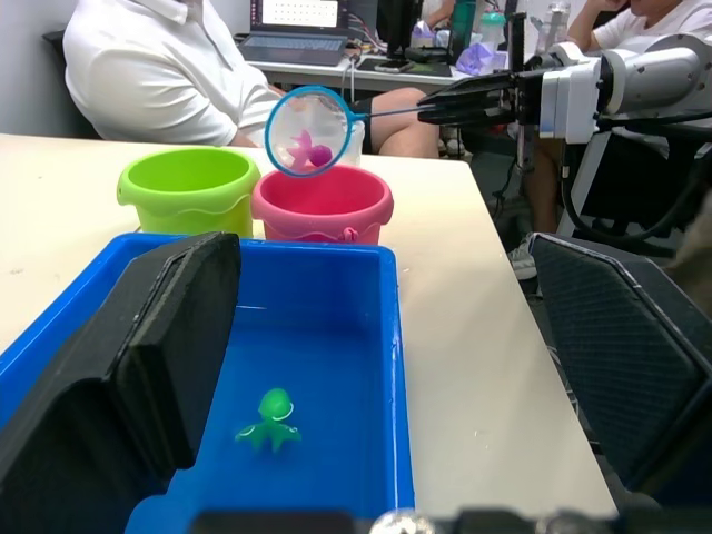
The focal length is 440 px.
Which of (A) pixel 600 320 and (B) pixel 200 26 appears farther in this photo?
(B) pixel 200 26

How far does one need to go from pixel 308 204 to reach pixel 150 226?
134mm

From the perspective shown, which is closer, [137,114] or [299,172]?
[299,172]

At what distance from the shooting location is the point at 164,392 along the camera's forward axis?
0.061 meters

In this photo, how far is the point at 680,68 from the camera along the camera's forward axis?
309 millimetres

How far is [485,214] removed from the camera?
1.679 feet

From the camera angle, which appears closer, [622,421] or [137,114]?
[622,421]

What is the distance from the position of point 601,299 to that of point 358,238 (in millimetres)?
255

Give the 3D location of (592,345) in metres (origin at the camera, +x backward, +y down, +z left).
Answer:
(-0.075, 0.014, -0.042)

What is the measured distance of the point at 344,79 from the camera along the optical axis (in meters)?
1.125

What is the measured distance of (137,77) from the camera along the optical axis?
73.8 cm

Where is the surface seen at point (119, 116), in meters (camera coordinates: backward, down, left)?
(-0.747, -0.258, 0.400)

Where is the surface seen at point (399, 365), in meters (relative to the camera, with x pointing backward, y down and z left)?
(-0.217, 0.050, -0.024)

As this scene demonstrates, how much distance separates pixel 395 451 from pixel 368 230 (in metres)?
0.183

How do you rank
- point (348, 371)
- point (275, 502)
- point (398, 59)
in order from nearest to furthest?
point (275, 502) < point (348, 371) < point (398, 59)

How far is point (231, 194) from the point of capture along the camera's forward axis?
0.351m

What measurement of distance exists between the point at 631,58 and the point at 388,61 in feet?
3.354

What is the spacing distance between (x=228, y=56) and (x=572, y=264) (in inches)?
41.81

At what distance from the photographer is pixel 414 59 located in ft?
4.183

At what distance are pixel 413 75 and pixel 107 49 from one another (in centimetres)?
71.9

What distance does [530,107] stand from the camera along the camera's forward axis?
320mm

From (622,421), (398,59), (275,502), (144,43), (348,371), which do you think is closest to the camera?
(622,421)

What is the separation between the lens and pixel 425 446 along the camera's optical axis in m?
0.258
